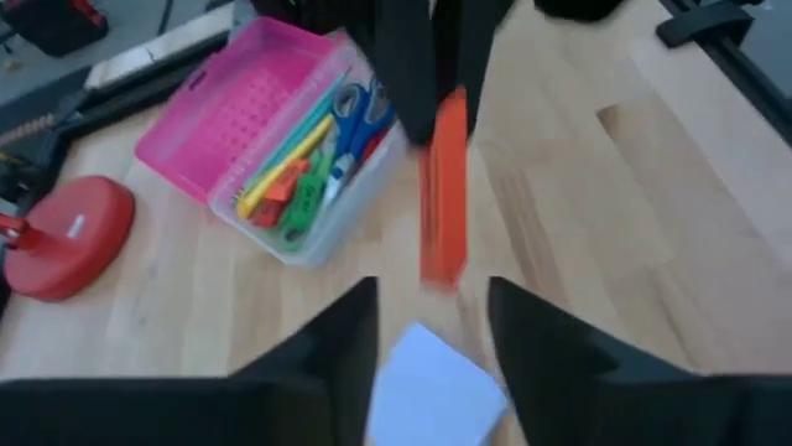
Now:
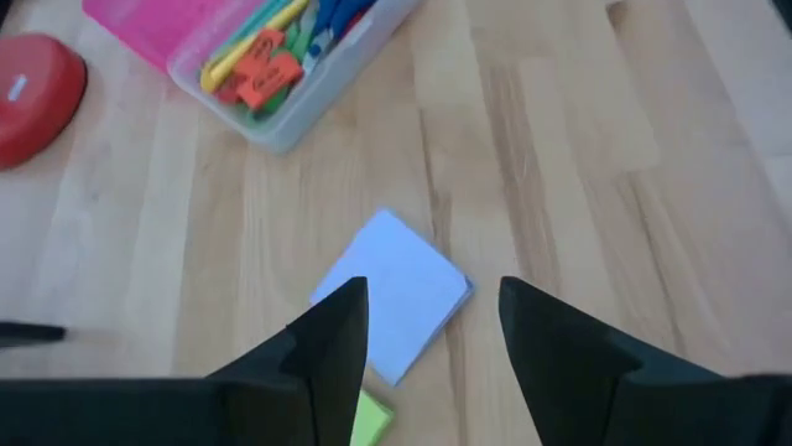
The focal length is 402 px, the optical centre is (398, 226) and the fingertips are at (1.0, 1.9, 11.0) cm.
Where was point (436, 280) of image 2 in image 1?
[472, 388]
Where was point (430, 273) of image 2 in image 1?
[466, 386]
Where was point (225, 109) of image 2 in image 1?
[259, 233]
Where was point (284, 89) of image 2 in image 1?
[311, 211]
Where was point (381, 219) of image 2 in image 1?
[415, 332]
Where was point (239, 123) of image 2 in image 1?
[272, 246]
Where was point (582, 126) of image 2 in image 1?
[594, 227]
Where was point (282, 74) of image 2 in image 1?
[309, 197]
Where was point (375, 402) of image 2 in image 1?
out of view
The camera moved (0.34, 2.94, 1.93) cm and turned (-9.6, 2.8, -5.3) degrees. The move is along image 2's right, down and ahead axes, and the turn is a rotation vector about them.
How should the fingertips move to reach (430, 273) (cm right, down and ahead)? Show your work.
In image 1: (466, 386)
Lens distortion: small
Corrected for the turn = (466, 386) rotated by (9.6, -2.8, 5.3) degrees = (432, 316)
Disparity in y = 316 - 273 = 43 px
Pixels from centre = 316 - 226 = 90 px
Depth = (focal length * move down - pixels from centre * move ahead) / disparity = (402 * 2.94 - 90 * 1.93) / 43 = (1181.88 - 173.7) / 43 = 1008.18 / 43 = 23.4 cm
Right of the camera = (x - centre x) * depth / focal length = (430 - 398) * 23.4 / 402 = 1.9 cm
Down from the camera = (y - centre y) * depth / focal length = (273 - 226) * 23.4 / 402 = 2.7 cm
Offset = (right, down, depth) - fingertips = (1.9, 2.7, 23.4) - (1.0, 1.9, 11.0) = (0.9, 0.8, 12.4) cm
Between the fingers? no
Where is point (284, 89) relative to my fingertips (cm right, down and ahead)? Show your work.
In image 1: (311, 211)
Lens distortion: small
Corrected for the turn = (311, 211) rotated by (9.6, -2.8, 5.3) degrees = (293, 133)
Disparity in y = 133 - 89 = 44 px
Pixels from centre = 133 - 226 = -93 px
Depth = (focal length * move down - pixels from centre * move ahead) / disparity = (402 * 2.94 - (-93) * 1.93) / 44 = (1181.88 - (-179.49)) / 44 = 1361.37 / 44 = 30.9 cm
Right of the camera ~ -8.9 cm
Down from the camera ~ -10.6 cm
Offset = (right, down, depth) - fingertips = (-8.9, -10.6, 30.9) - (1.0, 1.9, 11.0) = (-9.9, -12.5, 19.9) cm
Between the fingers? no
